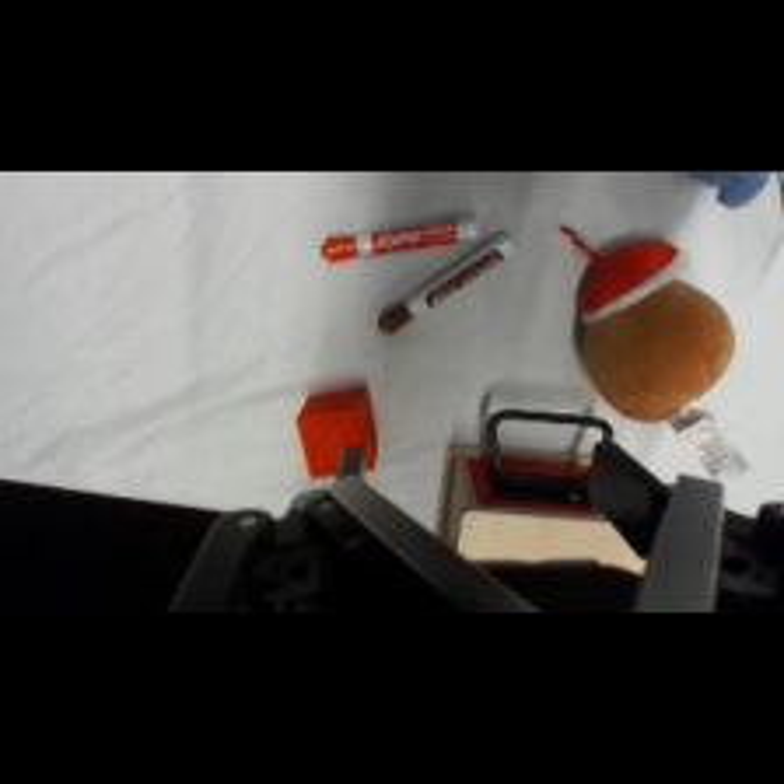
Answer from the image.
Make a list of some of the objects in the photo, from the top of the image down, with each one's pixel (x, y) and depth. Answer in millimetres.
- brown marker: [495, 250]; 331 mm
- brown plush toy: [652, 344]; 299 mm
- red cube: [330, 425]; 345 mm

